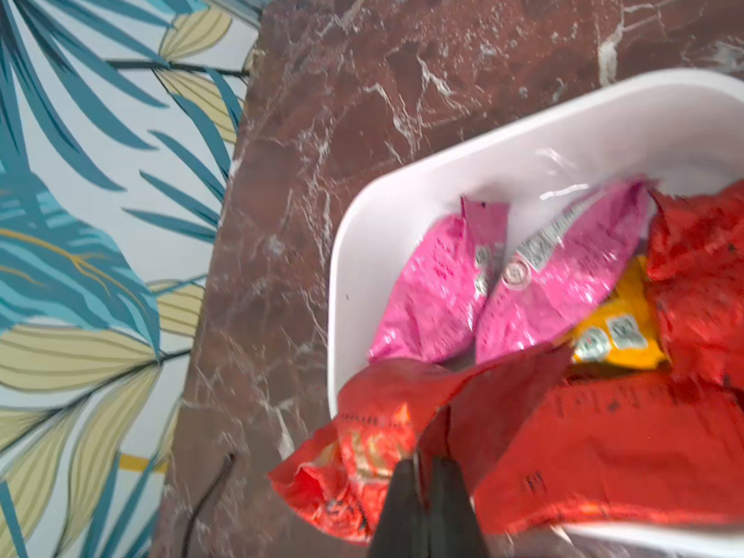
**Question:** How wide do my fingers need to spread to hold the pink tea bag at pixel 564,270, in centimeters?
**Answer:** About 4 centimeters across.

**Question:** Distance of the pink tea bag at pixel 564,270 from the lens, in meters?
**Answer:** 0.21 meters.

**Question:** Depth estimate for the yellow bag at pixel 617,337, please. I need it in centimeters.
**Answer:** Roughly 19 centimeters from the viewpoint.

